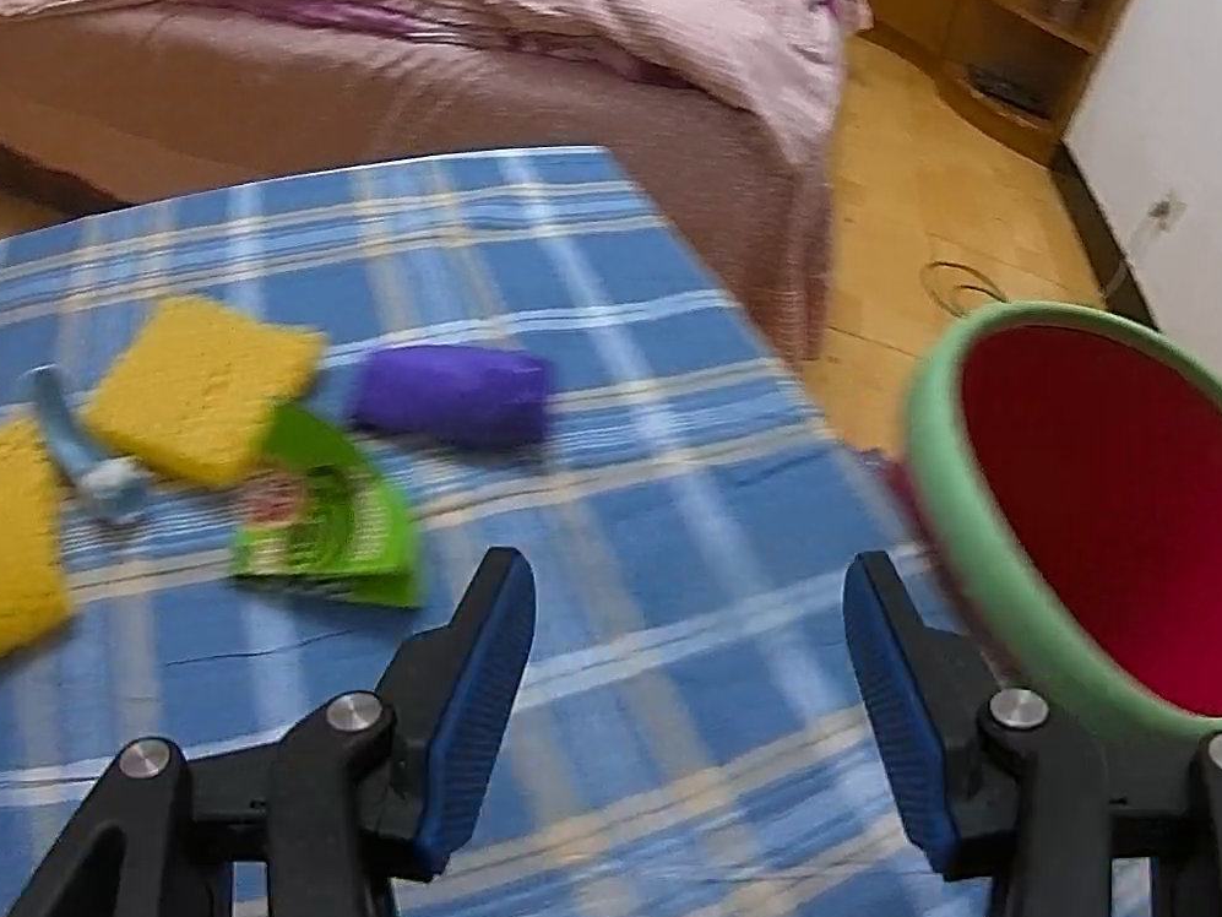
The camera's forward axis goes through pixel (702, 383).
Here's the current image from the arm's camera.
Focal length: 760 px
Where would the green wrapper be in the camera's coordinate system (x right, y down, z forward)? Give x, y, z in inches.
(-4.6, 1.9, 8.4)
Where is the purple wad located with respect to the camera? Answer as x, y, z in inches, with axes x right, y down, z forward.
(-3.3, 0.3, 9.8)
